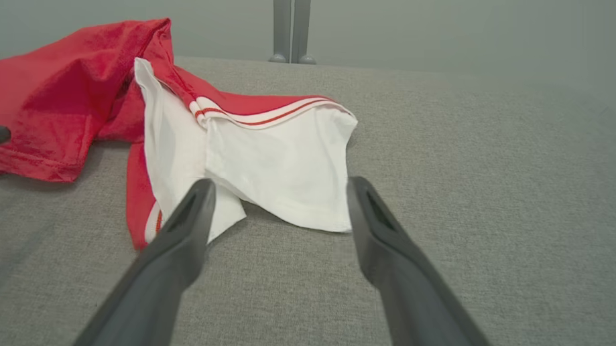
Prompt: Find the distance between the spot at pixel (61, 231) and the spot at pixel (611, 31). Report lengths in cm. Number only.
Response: 94.9

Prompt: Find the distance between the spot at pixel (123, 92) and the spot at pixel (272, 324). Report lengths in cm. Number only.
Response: 22.1

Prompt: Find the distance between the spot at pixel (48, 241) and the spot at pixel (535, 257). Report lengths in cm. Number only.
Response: 35.0

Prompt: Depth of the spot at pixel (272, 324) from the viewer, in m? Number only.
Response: 0.200

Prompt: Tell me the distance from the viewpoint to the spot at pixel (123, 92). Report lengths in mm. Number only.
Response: 265

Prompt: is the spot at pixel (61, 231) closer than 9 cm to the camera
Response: no

